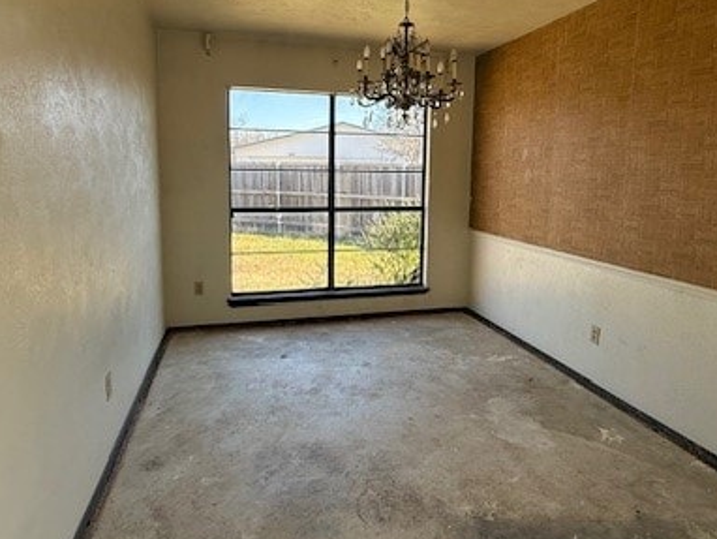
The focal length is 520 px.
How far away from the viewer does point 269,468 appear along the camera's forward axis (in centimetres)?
257

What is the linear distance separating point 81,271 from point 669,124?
2.96 meters

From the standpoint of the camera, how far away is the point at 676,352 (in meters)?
2.79

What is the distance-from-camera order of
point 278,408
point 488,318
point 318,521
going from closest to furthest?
point 318,521
point 278,408
point 488,318

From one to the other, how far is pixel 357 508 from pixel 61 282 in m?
1.48

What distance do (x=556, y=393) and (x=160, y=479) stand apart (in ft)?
7.85

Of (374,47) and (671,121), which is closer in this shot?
(671,121)

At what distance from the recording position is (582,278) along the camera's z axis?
351 cm

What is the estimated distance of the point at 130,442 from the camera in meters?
2.79

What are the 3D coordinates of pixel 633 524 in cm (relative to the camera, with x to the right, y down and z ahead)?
(113, 103, 216)

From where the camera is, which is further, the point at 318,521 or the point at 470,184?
the point at 470,184

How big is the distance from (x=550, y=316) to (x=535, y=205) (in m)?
0.86

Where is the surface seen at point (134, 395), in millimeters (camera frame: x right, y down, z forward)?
(-1297, 715, 3105)

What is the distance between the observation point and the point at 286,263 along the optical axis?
193 inches

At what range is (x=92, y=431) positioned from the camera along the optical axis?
2260 mm

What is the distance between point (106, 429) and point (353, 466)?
1163mm

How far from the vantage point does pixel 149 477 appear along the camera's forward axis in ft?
8.18

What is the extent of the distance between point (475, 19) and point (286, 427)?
120 inches

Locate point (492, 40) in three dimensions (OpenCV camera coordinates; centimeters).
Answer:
(113, -194, 418)

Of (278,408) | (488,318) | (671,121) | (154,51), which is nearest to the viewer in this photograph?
(671,121)

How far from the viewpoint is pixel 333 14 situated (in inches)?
139

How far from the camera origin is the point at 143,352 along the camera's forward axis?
341 centimetres
